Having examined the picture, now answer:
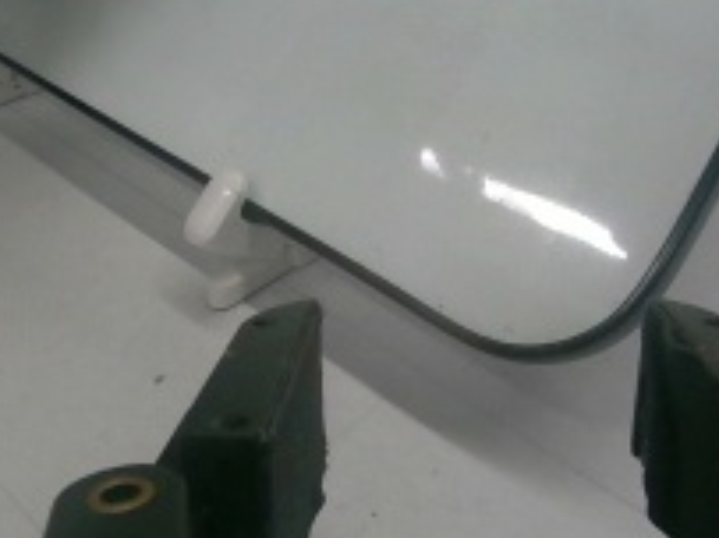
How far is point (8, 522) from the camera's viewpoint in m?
0.179

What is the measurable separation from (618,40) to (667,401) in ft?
0.353

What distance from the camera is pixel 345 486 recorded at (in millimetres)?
179

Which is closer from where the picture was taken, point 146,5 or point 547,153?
point 547,153

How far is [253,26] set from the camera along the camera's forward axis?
22.9 cm

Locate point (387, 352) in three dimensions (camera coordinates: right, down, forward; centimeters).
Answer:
(0.8, 2.3, 21.1)

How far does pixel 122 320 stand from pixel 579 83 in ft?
0.467

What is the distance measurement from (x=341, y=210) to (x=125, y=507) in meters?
0.135

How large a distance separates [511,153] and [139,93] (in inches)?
5.02

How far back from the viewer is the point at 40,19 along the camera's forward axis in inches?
11.24

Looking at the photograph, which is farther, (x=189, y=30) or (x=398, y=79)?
(x=189, y=30)

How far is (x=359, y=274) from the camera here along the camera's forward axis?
7.50 inches

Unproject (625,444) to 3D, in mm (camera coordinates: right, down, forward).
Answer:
(65, 43, 182)

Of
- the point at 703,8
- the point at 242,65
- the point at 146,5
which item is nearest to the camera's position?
the point at 703,8

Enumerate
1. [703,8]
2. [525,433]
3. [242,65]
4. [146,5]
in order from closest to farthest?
1. [703,8]
2. [525,433]
3. [242,65]
4. [146,5]

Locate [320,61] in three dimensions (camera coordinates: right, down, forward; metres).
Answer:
(-0.010, -0.056, 0.213)

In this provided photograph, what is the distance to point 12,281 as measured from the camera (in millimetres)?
245

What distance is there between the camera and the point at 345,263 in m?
0.193

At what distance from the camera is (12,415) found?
0.203 m

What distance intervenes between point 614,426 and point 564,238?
2.11 inches

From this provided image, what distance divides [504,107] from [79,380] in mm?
132

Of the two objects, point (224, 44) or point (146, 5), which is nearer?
point (224, 44)

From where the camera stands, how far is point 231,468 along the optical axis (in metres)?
0.072
